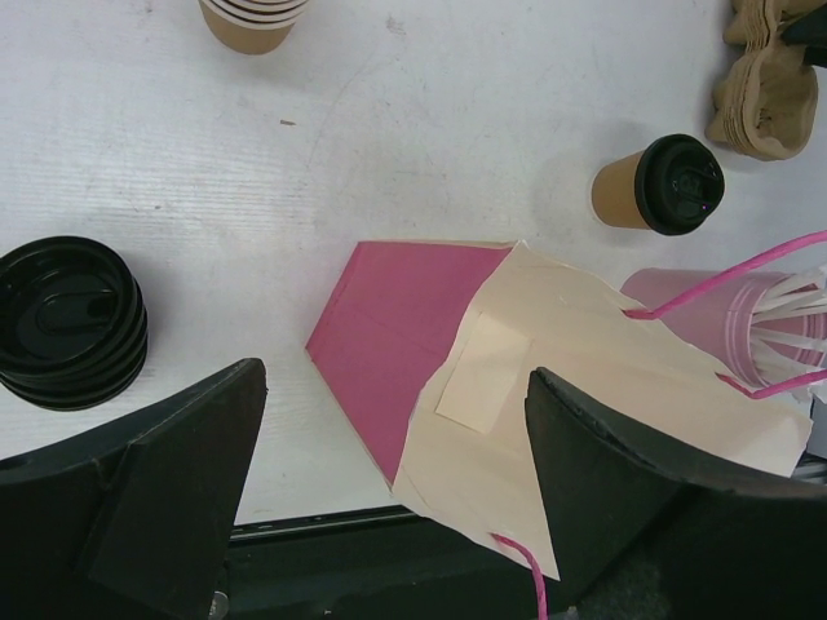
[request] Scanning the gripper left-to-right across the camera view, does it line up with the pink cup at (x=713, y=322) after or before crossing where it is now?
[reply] after
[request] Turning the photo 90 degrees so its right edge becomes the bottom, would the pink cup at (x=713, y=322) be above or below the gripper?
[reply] below
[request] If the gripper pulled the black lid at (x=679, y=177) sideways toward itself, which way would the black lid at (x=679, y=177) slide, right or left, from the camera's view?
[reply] left
